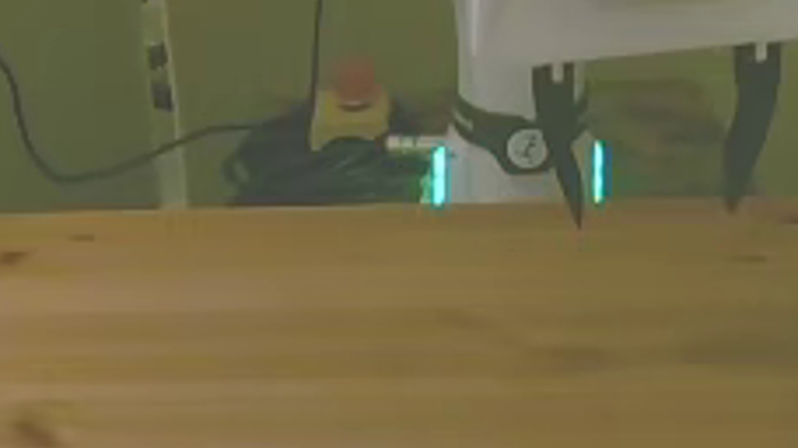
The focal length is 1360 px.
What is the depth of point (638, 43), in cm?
70.6
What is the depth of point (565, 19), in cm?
70.1
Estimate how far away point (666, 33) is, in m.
0.703
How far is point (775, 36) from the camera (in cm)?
70.4
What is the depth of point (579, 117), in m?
0.733
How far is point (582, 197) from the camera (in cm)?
75.5
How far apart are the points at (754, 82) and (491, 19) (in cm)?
14.7
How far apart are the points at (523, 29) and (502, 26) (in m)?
0.011
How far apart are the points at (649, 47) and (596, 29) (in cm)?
3.0
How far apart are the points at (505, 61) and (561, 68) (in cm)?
3.2
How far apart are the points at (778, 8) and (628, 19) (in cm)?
7.6
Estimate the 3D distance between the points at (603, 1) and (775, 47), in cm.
9.7
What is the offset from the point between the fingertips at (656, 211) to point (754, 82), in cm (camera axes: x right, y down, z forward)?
4.0, -6.5, -4.8
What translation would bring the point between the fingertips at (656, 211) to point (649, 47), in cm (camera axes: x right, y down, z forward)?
-1.9, -8.1, -6.2
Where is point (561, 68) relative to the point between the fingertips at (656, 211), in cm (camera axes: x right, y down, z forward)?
-6.2, -7.3, -4.9
